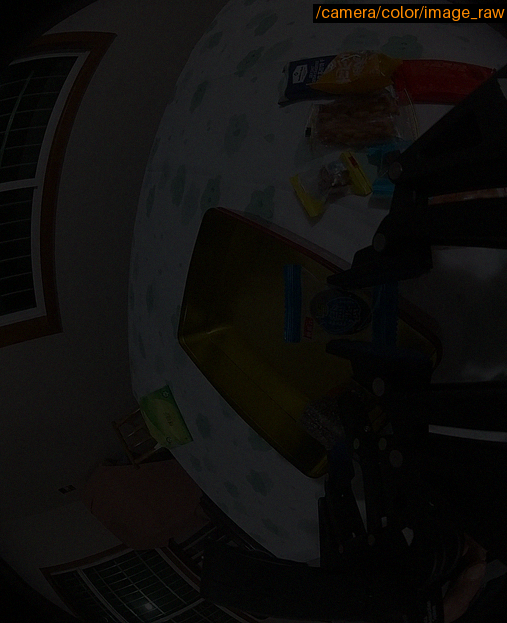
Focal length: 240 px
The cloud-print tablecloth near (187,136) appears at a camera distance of 294 millimetres.
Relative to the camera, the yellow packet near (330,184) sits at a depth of 161 millimetres.
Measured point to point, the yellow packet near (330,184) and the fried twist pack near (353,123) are 61 millimetres apart.
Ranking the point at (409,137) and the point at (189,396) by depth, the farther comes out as the point at (189,396).
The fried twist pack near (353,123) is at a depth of 137 millimetres.
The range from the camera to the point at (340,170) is 154 millimetres.
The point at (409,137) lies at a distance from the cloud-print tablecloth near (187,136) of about 337 millimetres.
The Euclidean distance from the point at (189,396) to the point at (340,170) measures 419 millimetres.
